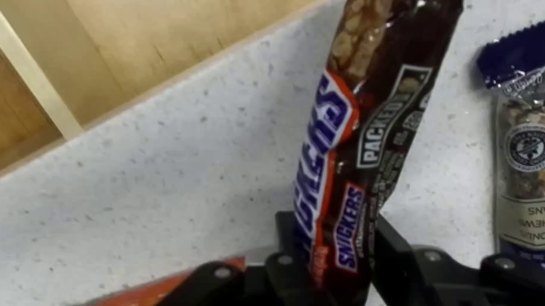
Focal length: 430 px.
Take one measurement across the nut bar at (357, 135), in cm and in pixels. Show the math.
True span ≈ 3.0 cm
Opposite edges: (310, 120), (407, 152)
Span in pixels = sqrt((407 - 310)^2 + (152 - 120)^2) = 102 px
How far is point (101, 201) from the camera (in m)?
0.197
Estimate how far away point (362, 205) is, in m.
0.132
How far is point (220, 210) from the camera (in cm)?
19.9
